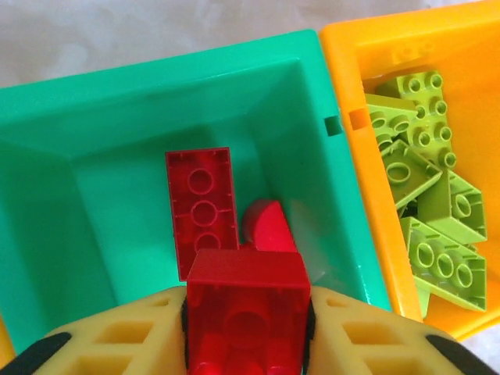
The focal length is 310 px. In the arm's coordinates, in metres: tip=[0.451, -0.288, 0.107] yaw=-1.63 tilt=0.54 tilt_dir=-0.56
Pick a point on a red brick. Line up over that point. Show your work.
Red brick: pixel (246, 289)
Where the gripper would land: (247, 302)
Error right in the picture ≈ -0.006 m
Error up in the picture ≈ 0.011 m
Picture right, in the arm's axes = (cos(yaw), sin(yaw)) = (cos(-1.63), sin(-1.63)) = (-0.059, -0.998)
Picture up, in the arm's axes = (-sin(yaw), cos(yaw)) = (0.998, -0.059)
Move = error right * picture right + error up * picture up = -0.006 * (-0.059, -0.998) + 0.011 * (0.998, -0.059) = (0.011, 0.005) m
New position = tip + move = (0.451, -0.288) + (0.011, 0.005) = (0.462, -0.283) m
Length of the move = sqrt(0.011^2 + 0.005^2) = 0.012 m
Lined up already (within 0.02 m)? 0.012 < 0.02, so yes
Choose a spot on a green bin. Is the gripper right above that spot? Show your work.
Green bin: pixel (117, 109)
Where the gripper would land: (247, 302)
Error right in the picture ≈ -0.040 m
Error up in the picture ≈ 0.061 m
Picture right, in the arm's axes = (cos(yaw), sin(yaw)) = (cos(-1.63), sin(-1.63)) = (-0.059, -0.998)
Picture up, in the arm's axes = (-sin(yaw), cos(yaw)) = (0.998, -0.059)
Move = error right * picture right + error up * picture up = -0.040 * (-0.059, -0.998) + 0.061 * (0.998, -0.059) = (0.063, 0.036) m
New position = tip + move = (0.451, -0.288) + (0.063, 0.036) = (0.514, -0.252) m
Length of the move = sqrt(0.063^2 + 0.036^2) = 0.073 m
Lined up (within 0.02 m)? 0.073 >= 0.02, so no
